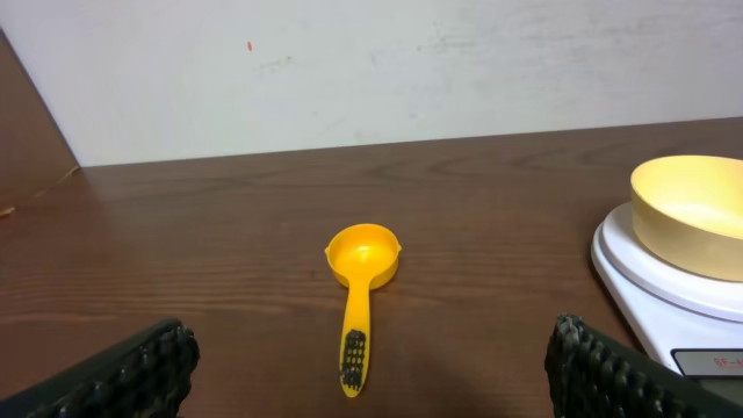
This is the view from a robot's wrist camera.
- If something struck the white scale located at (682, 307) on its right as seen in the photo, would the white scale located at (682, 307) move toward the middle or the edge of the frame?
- the middle
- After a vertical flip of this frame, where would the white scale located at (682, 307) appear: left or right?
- right
